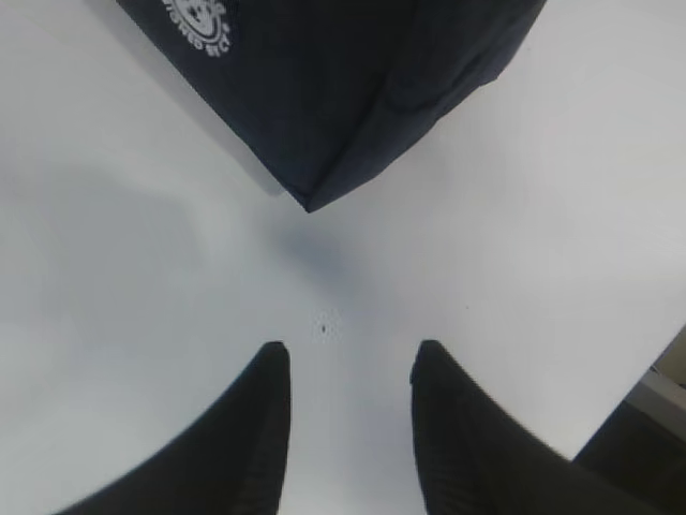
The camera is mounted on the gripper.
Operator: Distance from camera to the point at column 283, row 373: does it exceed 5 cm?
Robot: Yep.
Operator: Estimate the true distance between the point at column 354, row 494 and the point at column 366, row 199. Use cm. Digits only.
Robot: 14.4
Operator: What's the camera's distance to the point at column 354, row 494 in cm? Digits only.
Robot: 25.7
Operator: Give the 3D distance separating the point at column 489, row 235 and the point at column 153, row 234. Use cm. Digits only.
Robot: 16.9
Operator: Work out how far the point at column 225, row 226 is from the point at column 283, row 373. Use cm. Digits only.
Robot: 16.5
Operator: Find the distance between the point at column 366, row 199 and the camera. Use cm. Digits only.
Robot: 27.0
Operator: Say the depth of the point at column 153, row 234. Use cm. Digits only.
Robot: 25.7
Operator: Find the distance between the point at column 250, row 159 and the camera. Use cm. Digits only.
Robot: 26.5
